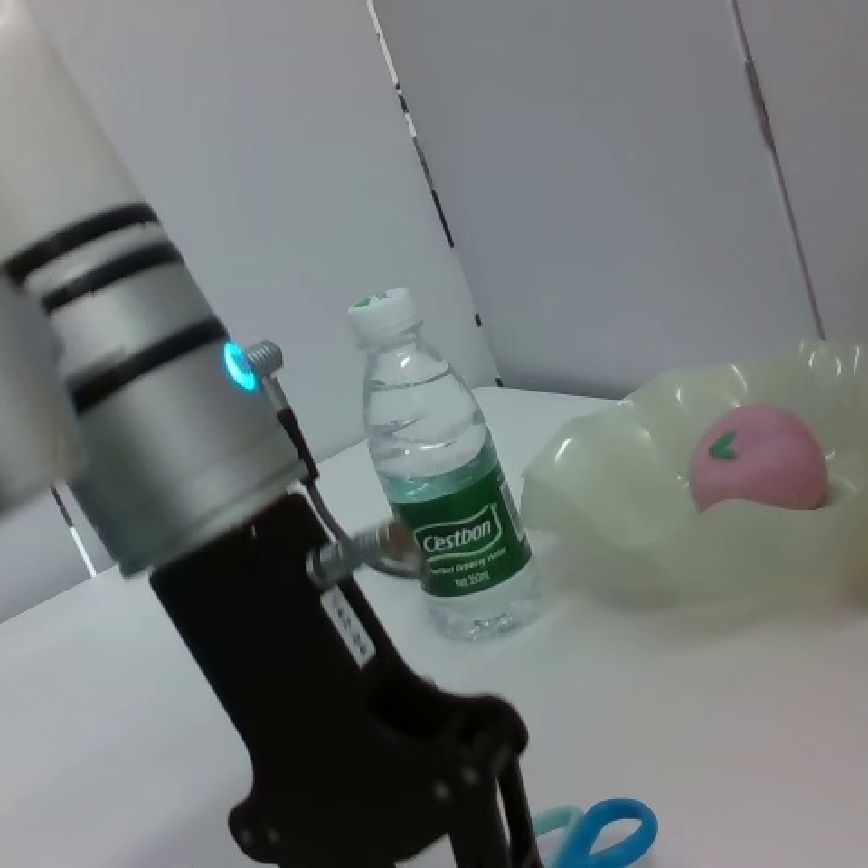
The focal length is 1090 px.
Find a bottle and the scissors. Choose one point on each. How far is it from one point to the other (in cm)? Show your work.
Bottle: pixel (431, 447), depth: about 52.1 cm
Scissors: pixel (581, 827), depth: about 38.2 cm
Offset in the image plane: about 13.5 cm
Depth offset = 52.1 - 38.2 = 13.9 cm
Total distance = sqrt(offset in the image plane^2 + depth offset^2) = sqrt(13.5^2 + 13.9^2) = 19.4 cm
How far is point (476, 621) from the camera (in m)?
0.547
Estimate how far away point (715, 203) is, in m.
0.652
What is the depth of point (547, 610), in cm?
56.0
